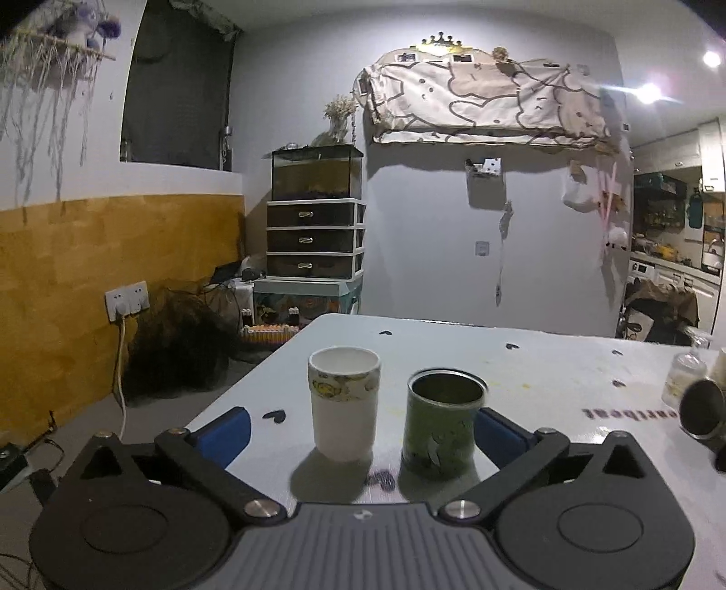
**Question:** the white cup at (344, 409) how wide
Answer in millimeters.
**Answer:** 59 millimeters

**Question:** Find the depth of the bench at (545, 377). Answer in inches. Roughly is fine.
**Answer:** 19 inches

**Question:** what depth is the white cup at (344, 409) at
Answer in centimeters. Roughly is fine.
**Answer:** 28 centimeters

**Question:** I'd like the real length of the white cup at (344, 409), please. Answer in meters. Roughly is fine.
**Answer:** 0.11 meters

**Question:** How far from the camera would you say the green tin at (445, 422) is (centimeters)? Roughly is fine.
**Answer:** 27 centimeters

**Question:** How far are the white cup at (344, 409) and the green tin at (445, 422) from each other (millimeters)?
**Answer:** 86 millimeters

